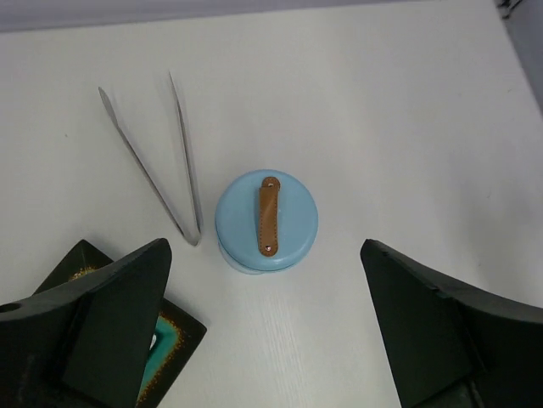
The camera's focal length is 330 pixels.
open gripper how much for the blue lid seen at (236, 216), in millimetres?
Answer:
105 mm.
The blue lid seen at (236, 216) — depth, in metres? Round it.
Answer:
0.33 m.
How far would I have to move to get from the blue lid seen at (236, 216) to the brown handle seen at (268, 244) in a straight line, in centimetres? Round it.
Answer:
4 cm.
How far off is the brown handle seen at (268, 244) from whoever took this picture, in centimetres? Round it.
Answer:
32 cm.
